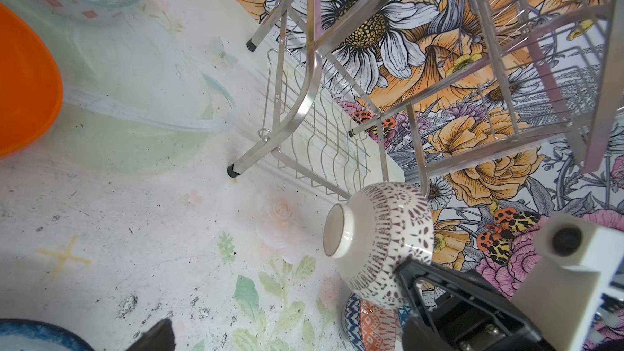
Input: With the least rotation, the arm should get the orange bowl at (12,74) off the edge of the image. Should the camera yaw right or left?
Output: Right
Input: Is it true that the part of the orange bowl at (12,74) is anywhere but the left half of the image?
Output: No
